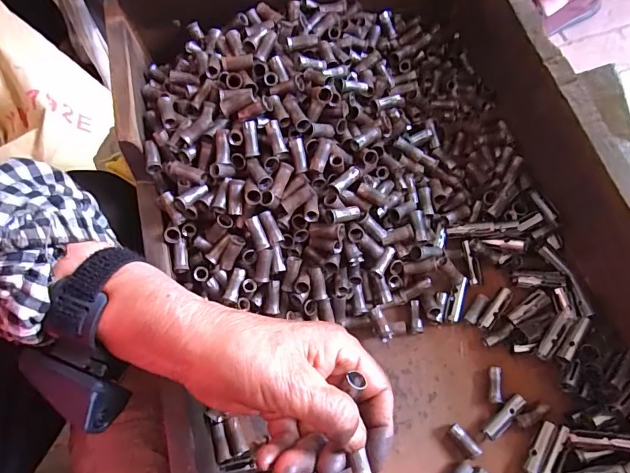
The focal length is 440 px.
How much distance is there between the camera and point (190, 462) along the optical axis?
0.274 metres

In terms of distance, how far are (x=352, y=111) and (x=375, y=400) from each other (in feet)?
0.708

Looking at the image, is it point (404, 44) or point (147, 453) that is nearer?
point (147, 453)

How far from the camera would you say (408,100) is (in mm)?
390

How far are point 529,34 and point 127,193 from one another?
1.147ft

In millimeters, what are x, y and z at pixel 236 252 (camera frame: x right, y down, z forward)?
(-57, 11, 320)

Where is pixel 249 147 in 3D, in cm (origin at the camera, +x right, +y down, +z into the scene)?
(-4.7, -6.4, 31.8)

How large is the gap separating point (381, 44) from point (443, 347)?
0.270m

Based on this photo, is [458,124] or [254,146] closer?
[254,146]

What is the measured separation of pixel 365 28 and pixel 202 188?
0.214 metres

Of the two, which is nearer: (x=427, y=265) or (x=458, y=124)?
(x=427, y=265)

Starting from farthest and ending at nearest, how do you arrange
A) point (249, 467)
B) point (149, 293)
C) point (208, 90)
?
point (208, 90)
point (249, 467)
point (149, 293)

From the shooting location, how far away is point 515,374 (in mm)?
332

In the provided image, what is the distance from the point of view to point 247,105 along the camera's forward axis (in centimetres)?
32.4

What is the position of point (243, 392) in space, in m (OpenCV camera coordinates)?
(-0.036, 0.079, 0.226)

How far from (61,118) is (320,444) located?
579mm

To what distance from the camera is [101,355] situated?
10.61 inches

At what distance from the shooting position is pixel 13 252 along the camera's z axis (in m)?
0.251

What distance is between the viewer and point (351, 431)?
22.4 centimetres

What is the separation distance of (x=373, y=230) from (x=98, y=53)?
28.58 inches

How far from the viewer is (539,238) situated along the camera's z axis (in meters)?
0.356

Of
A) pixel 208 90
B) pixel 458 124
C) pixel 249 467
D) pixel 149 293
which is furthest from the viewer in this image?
pixel 458 124

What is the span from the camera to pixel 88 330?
0.253m
